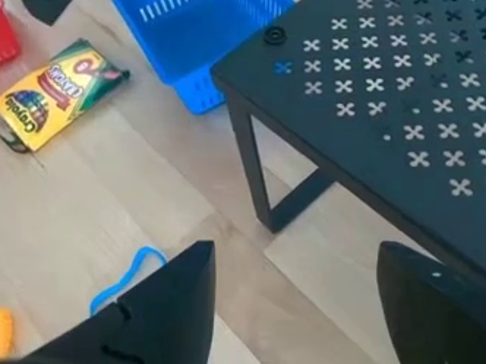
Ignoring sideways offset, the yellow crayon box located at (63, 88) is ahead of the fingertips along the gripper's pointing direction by 0.309 m.
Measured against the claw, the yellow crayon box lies left.
